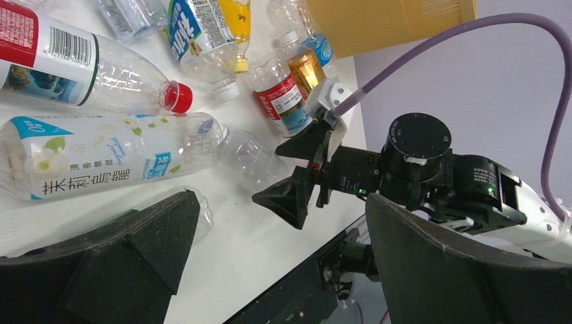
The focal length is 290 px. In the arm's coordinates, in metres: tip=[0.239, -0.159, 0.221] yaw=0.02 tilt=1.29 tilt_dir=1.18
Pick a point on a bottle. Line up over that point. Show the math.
Bottle: at (64, 65)
Going straight down, the gripper lands at: (103, 207)
Error right in the picture ~ -0.061 m
Error up in the picture ~ 0.097 m
Picture right, in the arm's axes = (cos(yaw), sin(yaw)) = (cos(0.02), sin(0.02)) = (1.000, 0.020)
Picture up, in the arm's axes = (-sin(yaw), cos(yaw)) = (-0.020, 1.000)
Move = error right * picture right + error up * picture up = -0.061 * (1.000, 0.020) + 0.097 * (-0.020, 1.000) = (-0.063, 0.096) m
New position = tip + move = (0.239, -0.159) + (-0.063, 0.096) = (0.176, -0.063) m
Distance to move = sqrt((-0.063)**2 + 0.096**2) = 0.115 m
Already lined up (within 0.02 m)? 0.115 >= 0.02, so no
